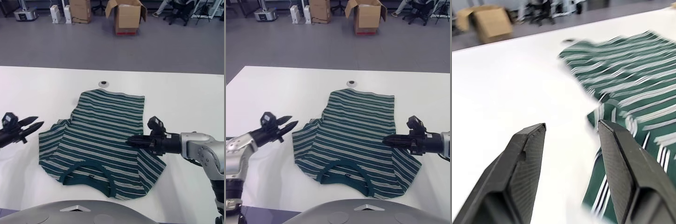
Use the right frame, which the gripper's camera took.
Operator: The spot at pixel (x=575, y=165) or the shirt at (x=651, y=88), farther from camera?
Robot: the shirt at (x=651, y=88)
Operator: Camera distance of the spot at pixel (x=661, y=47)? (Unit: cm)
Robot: 40 centimetres
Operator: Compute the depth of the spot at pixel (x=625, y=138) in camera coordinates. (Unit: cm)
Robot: 7 centimetres
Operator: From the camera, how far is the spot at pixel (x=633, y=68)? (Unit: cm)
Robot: 32 centimetres
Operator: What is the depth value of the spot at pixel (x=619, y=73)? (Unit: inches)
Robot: 12 inches
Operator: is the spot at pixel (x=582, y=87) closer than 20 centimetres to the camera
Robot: no
